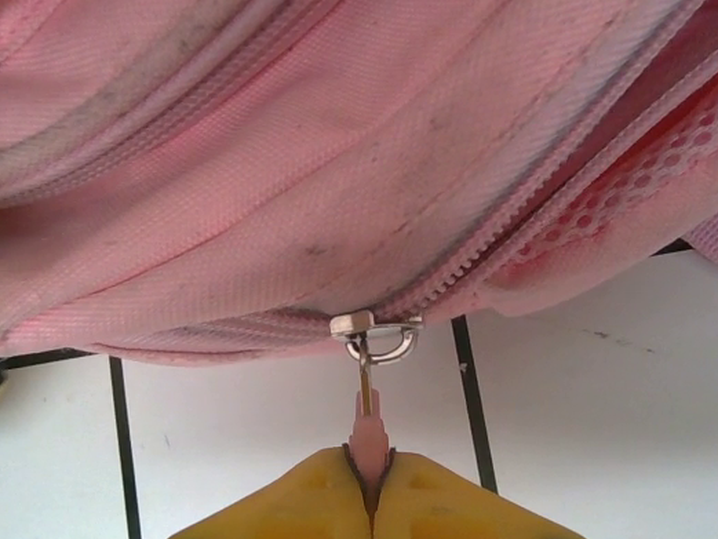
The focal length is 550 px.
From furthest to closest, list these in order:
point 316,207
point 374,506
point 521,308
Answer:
point 521,308 > point 316,207 > point 374,506

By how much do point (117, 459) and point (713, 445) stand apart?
158 mm

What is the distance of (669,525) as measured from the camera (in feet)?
0.423

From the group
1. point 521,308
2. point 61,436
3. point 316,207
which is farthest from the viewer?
point 61,436

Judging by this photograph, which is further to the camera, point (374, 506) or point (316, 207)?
point (316, 207)

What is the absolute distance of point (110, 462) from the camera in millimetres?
154

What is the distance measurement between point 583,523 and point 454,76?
0.111 metres

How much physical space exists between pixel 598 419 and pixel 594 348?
0.018 metres

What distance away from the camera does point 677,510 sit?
12.9 centimetres

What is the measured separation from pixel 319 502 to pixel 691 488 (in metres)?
0.105

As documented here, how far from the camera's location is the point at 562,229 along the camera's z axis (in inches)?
4.59

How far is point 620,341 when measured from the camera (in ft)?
0.447

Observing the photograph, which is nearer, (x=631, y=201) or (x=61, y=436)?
(x=631, y=201)

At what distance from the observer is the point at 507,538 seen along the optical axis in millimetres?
63

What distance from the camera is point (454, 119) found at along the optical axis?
3.56 inches

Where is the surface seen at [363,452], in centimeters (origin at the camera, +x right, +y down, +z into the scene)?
(0.1, 2.9, 8.6)

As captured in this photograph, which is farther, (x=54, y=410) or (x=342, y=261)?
(x=54, y=410)

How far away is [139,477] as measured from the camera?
152 mm

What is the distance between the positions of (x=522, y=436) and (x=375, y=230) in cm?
7.6

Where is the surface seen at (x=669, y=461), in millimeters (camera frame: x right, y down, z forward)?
(76, 47, 131)

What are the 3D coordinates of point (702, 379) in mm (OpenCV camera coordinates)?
(85, 27, 132)

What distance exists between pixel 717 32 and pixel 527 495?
0.109 meters

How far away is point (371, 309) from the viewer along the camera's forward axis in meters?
0.109
